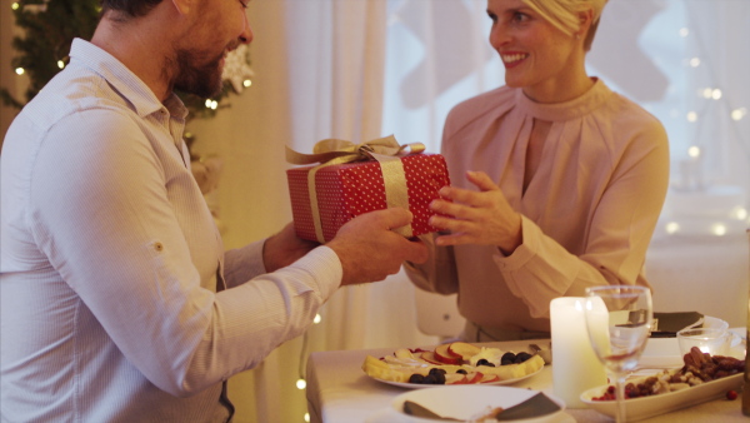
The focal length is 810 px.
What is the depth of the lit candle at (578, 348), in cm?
122.2
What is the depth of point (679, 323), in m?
1.582
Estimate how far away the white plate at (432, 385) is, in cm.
128.4
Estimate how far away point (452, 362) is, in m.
1.357
